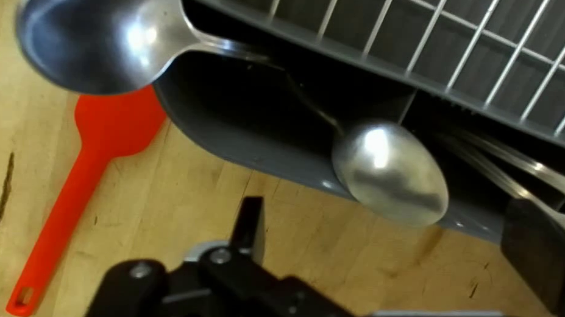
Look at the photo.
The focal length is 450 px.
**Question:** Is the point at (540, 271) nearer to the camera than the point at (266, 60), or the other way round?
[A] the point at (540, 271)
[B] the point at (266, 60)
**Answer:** [A] the point at (540, 271)

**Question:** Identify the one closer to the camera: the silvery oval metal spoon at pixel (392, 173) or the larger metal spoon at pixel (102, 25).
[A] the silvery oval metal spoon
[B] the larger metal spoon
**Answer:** [B] the larger metal spoon

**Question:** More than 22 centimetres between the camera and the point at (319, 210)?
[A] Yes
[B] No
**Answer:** [A] Yes

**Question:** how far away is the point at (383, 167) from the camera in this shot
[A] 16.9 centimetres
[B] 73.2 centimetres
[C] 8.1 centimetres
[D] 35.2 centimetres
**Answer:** [A] 16.9 centimetres

